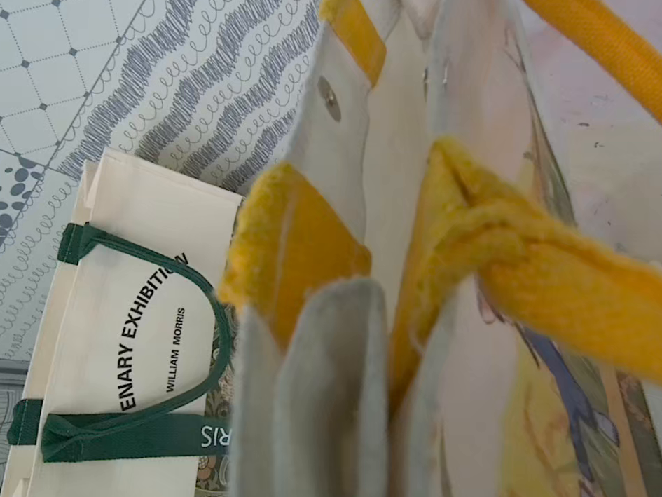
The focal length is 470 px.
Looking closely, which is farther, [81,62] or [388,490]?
[81,62]

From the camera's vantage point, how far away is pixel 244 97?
0.540m

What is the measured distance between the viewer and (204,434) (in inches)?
19.18

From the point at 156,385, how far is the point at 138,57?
30.4 centimetres

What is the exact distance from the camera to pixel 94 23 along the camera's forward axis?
44.4cm

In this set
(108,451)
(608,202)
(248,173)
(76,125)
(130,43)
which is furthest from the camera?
(248,173)

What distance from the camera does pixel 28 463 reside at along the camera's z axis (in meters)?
0.426

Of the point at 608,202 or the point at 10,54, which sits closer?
the point at 608,202

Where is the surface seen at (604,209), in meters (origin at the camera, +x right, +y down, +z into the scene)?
(0.215, -0.029, 0.359)

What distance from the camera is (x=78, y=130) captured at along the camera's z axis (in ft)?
1.695

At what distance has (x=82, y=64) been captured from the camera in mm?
468

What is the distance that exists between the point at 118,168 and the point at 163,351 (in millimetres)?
175

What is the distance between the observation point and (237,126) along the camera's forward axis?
567 millimetres

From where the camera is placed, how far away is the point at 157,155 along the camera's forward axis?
56.7 cm

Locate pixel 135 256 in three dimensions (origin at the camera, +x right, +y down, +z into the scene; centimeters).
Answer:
(-18.9, 0.7, 46.6)

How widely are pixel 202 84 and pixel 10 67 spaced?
0.173 meters

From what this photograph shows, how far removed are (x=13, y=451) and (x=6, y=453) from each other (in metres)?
0.361

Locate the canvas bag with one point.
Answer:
(402, 144)
